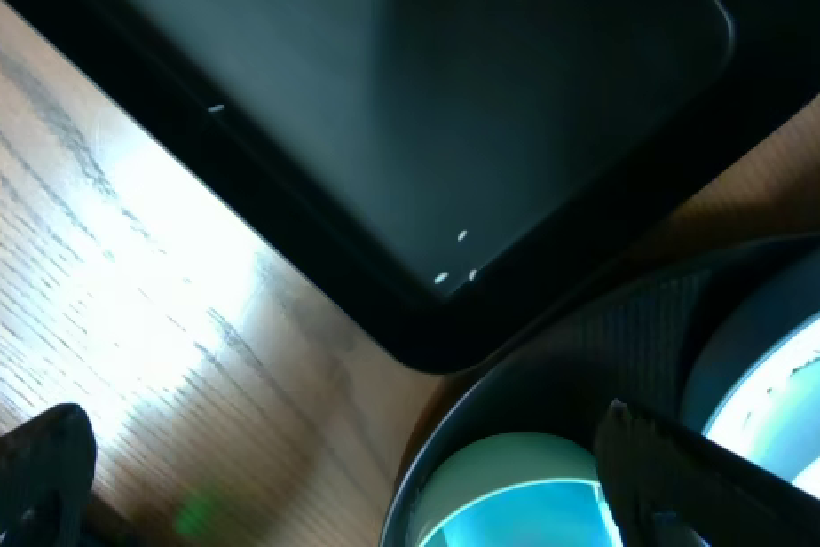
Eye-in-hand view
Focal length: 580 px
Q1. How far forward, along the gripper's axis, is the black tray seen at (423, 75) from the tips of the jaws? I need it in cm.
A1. 16.0

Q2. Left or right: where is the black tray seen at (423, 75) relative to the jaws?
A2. right

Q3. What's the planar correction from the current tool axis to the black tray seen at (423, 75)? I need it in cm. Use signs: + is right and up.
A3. [3.0, 2.7]

